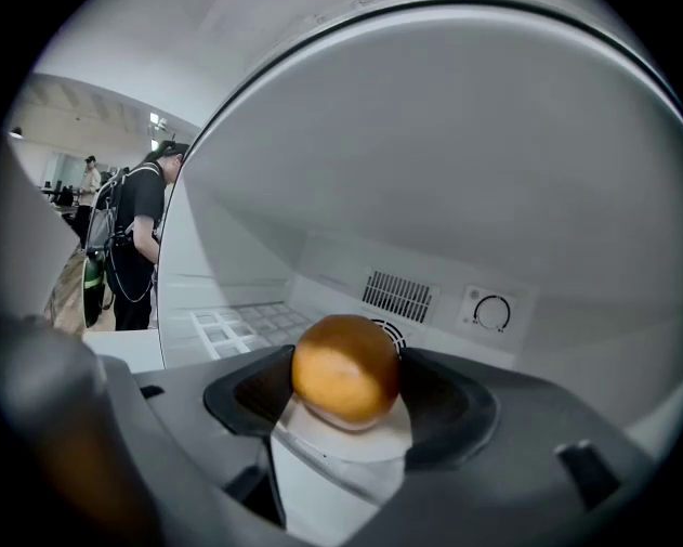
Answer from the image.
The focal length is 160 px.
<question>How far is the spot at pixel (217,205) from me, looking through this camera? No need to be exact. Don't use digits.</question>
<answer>Fifteen centimetres</answer>
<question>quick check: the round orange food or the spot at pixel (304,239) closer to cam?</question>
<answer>The round orange food</answer>
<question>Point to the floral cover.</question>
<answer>Not in frame</answer>
